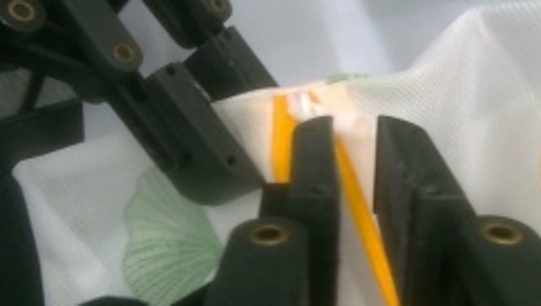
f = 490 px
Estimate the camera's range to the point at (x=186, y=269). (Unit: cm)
Looks like 15.5 cm.
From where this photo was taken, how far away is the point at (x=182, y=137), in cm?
The depth is 13.1 cm.
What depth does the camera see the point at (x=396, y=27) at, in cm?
Somewhere near 19.6 cm.
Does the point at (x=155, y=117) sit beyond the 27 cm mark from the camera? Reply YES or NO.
NO
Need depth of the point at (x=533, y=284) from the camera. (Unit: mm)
That's 58 mm.
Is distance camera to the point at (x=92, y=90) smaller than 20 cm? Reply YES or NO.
YES
